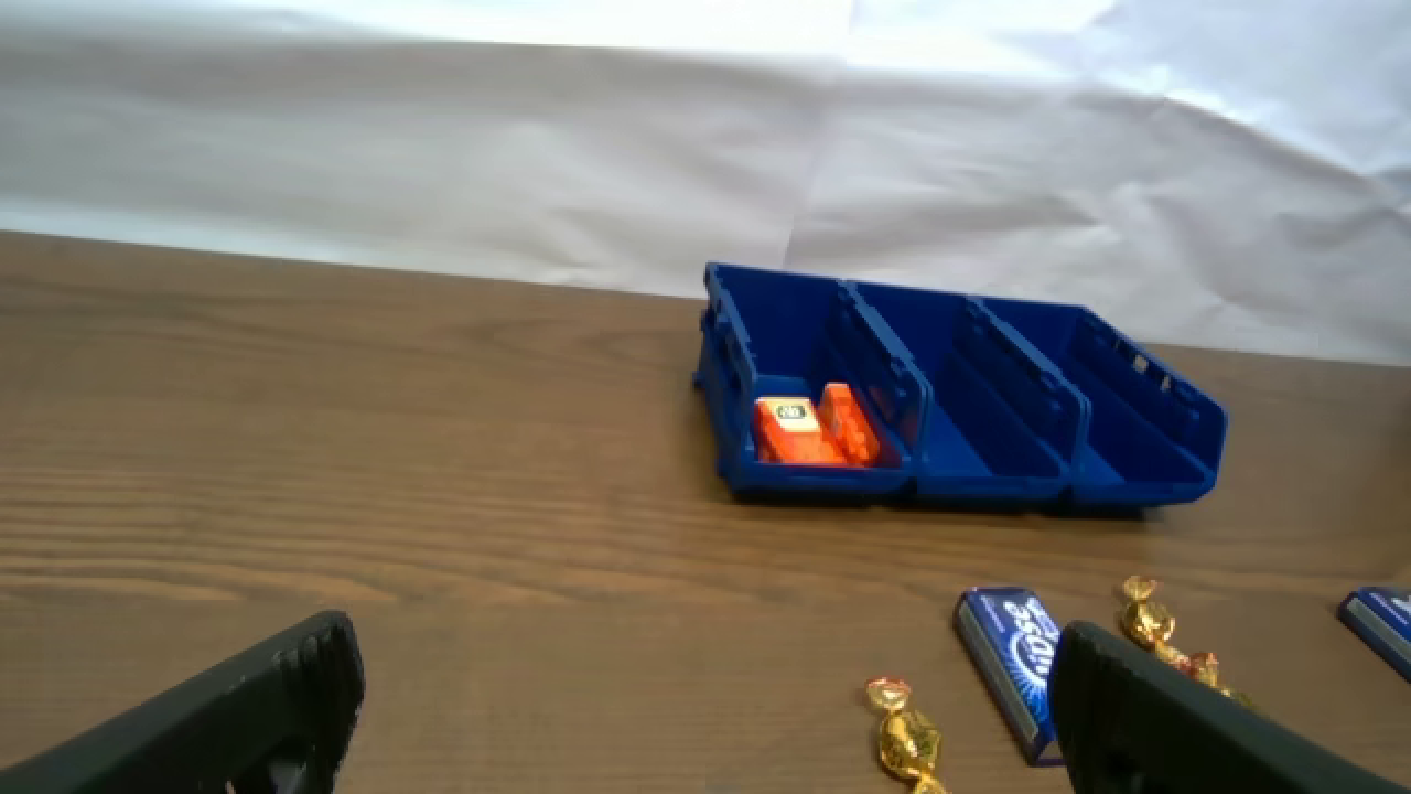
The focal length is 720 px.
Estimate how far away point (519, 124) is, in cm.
53.5
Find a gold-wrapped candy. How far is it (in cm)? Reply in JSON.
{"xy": [909, 737], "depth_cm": 27.6}
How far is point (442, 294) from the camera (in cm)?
55.9
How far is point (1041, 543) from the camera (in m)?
0.417
